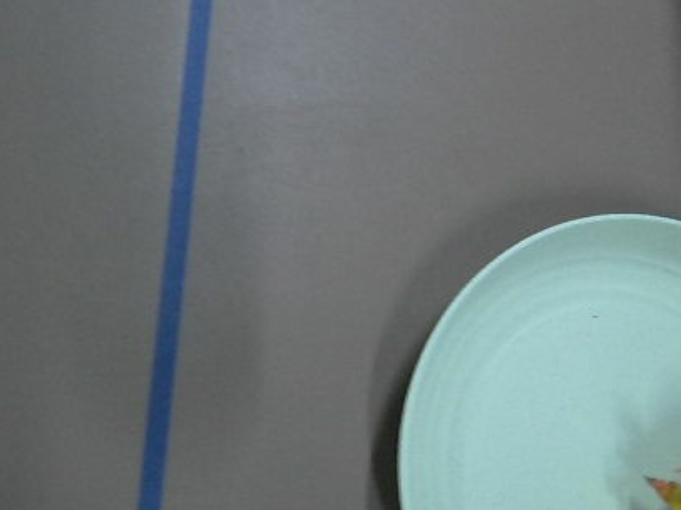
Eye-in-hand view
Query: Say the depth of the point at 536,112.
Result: It's 40.4 cm away.
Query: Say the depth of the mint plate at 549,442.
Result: It's 36.3 cm away.
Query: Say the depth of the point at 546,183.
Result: It's 39.7 cm away.
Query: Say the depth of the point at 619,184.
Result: It's 40.8 cm away.
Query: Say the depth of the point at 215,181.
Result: It's 35.3 cm away.
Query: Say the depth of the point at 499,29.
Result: It's 40.9 cm away.
